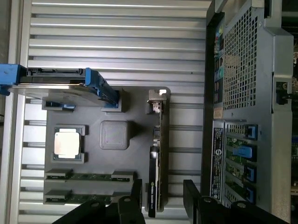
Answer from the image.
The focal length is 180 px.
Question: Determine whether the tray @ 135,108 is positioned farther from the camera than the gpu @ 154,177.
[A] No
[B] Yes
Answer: B

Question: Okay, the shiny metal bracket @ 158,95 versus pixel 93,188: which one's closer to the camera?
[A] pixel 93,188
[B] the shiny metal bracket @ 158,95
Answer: B

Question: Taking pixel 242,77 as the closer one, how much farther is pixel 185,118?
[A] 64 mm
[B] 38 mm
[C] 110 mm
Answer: C

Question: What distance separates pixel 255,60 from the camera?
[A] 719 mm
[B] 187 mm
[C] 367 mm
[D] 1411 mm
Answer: B

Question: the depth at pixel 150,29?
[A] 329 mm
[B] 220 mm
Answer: A

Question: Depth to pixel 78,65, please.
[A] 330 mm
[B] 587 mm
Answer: A

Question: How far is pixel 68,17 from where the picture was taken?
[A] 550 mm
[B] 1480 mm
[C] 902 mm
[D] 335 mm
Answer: D

